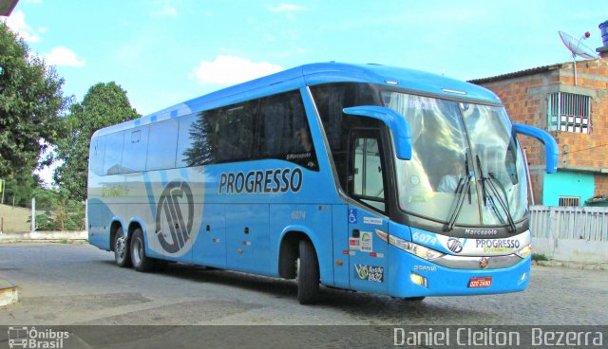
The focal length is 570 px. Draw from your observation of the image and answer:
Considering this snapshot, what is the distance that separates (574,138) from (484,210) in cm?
1763

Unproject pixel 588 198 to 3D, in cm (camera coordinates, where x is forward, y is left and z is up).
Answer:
(2369, -1185, -101)

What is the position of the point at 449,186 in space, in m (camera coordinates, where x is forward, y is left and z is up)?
(7.56, -1.94, -0.16)

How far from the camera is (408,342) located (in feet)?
21.0

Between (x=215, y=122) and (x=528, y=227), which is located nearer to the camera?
(x=528, y=227)

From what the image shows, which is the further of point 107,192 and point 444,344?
point 107,192

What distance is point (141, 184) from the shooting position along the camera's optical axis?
14180mm

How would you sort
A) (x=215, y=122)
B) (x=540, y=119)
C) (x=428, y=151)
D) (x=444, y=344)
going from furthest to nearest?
1. (x=540, y=119)
2. (x=215, y=122)
3. (x=428, y=151)
4. (x=444, y=344)

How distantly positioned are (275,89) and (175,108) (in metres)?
4.17

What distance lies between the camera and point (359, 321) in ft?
25.4

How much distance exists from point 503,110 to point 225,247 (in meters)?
5.64

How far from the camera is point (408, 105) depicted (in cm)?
788

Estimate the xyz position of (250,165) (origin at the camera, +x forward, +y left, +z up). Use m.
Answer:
(10.30, 0.97, 0.16)

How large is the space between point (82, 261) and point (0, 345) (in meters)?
11.1

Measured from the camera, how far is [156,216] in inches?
535

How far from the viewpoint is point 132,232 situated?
586 inches

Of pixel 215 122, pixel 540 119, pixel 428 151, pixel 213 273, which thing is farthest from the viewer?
pixel 540 119

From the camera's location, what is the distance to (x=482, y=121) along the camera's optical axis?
8.25 metres

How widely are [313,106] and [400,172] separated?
2048mm

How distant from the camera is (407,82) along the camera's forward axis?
8.05 meters

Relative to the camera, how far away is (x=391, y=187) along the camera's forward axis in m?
7.43

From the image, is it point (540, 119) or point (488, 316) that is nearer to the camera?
point (488, 316)

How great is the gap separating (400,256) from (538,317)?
2.51m
